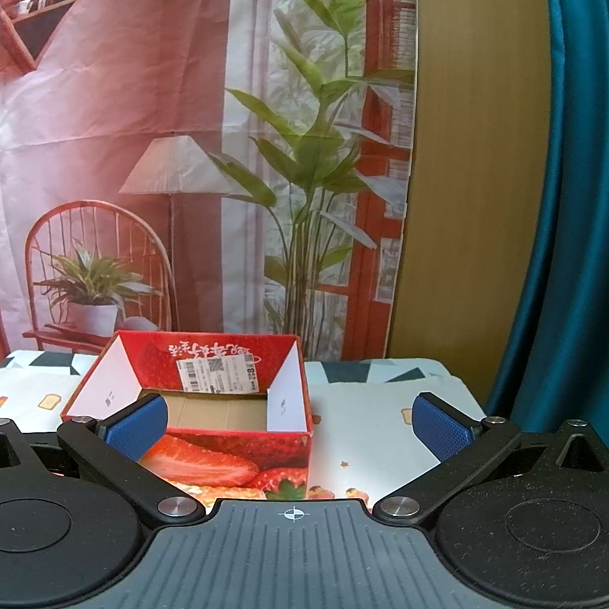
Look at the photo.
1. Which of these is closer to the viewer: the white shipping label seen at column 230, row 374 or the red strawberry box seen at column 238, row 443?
The red strawberry box.
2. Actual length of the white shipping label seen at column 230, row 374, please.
13.0 centimeters.
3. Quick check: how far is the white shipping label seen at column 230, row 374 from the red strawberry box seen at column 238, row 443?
22.9 centimeters.
